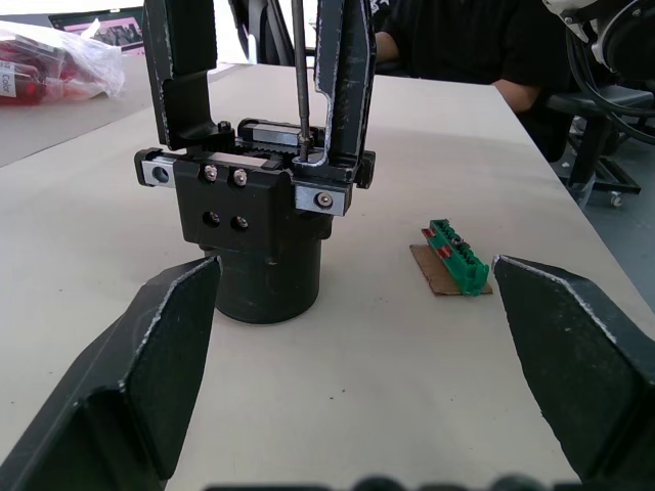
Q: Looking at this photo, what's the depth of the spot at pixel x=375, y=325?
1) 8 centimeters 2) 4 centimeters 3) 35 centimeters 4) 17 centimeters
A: 4
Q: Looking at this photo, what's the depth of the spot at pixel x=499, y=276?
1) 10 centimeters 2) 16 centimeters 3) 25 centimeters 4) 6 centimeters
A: 1
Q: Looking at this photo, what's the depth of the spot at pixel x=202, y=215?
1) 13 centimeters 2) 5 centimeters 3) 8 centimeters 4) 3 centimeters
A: 1
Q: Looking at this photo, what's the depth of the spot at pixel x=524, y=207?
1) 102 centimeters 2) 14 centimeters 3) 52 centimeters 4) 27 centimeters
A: 4
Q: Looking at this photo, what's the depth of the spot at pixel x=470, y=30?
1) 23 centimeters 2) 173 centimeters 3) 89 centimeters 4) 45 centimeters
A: 3
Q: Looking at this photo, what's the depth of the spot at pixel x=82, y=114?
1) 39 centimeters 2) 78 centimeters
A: 1
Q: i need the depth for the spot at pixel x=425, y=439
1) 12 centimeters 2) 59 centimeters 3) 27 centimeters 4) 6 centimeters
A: 1
